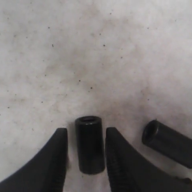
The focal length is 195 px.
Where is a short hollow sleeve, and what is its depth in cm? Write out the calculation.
Pixel: (89, 145)
Endpoints: (87, 116), (92, 174)
Span in the image = √((92 − 87)² + (174 − 116)²) = 58 px
Physical span ≈ 3.6 cm
Distance from the camera = focal length × physical span ÷ span in the image = 195 × 3.6 ÷ 58 = 12.1 cm
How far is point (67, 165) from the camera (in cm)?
14.1
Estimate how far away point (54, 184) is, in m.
0.073
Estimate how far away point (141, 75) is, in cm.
13.1
